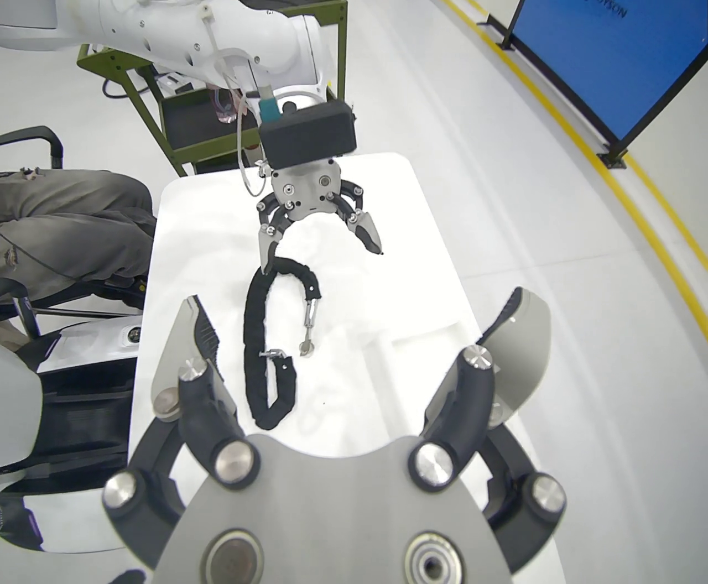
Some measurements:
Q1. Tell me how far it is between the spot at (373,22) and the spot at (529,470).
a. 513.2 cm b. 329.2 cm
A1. b

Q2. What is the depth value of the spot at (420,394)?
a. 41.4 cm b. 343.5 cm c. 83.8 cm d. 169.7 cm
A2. a

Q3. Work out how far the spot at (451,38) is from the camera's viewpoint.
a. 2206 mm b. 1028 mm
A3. a

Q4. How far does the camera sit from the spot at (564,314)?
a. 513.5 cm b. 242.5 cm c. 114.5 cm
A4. c

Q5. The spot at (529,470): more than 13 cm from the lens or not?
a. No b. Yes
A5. a

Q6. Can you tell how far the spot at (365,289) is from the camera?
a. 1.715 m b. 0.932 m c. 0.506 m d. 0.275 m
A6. c

